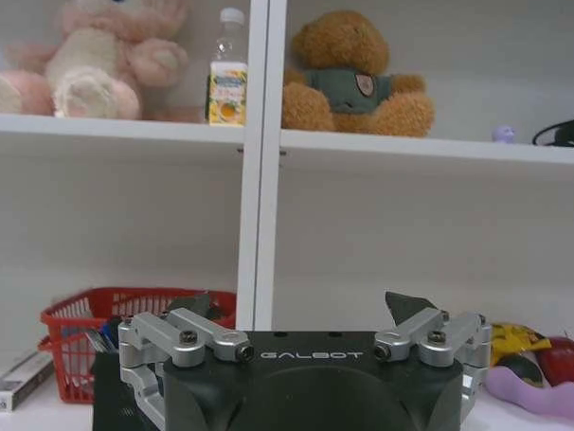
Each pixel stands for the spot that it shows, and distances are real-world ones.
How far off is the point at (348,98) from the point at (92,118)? The 3D distance between the point at (92,118) and the point at (348,98) comes to 33.2 cm.
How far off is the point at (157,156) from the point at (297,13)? The 3D distance between the point at (297,13) and the point at (157,156) comes to 34.1 cm.
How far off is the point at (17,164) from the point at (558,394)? The 3D distance between the point at (558,394) and the point at (17,164) comes to 84.1 cm.
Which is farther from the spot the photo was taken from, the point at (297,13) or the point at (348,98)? Out of the point at (297,13) and the point at (348,98), the one further from the camera is the point at (297,13).
